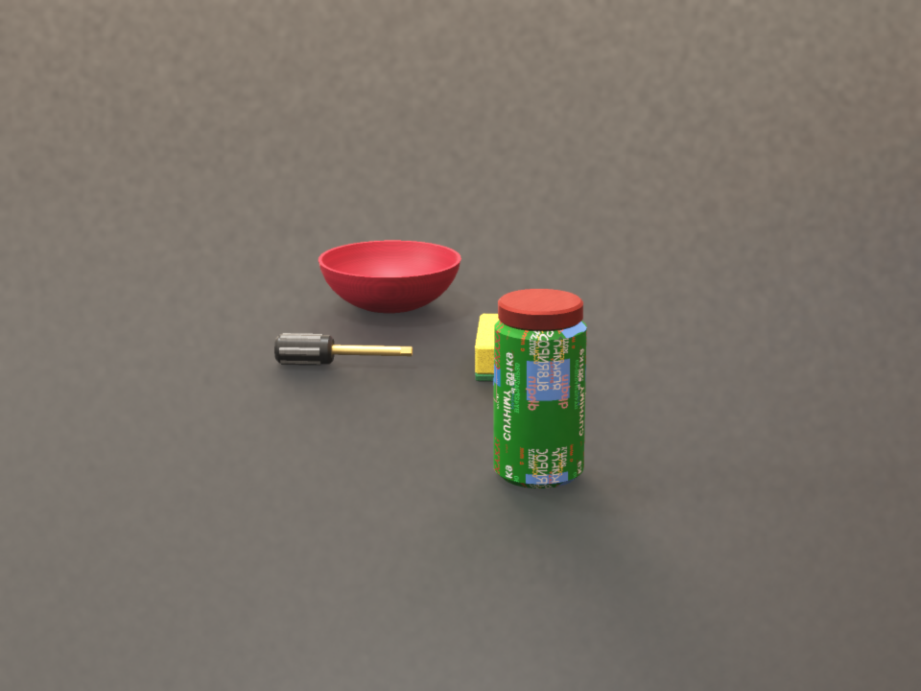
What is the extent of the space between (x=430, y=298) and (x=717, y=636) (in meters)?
0.702

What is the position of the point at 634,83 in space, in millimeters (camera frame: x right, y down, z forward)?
(289, -436, 3015)

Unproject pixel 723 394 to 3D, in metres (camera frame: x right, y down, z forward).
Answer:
(0.222, 0.042, 1.531)

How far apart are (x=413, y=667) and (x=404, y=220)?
3.604ft

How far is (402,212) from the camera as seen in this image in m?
2.153

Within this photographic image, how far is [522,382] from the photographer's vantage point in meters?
1.306

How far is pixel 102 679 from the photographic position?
1.058 metres

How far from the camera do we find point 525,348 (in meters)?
1.297

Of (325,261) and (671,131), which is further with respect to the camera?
(671,131)

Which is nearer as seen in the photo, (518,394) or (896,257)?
(518,394)

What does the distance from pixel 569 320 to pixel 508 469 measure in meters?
0.122

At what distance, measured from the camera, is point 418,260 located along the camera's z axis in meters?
1.831

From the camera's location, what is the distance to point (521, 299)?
131.9cm

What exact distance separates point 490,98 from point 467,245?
920 mm

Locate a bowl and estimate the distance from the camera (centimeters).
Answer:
(389, 264), 183.6 centimeters

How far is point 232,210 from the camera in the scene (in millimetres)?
2164

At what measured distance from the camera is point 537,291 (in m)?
1.340

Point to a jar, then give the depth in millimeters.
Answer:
(539, 388), 1304 millimeters
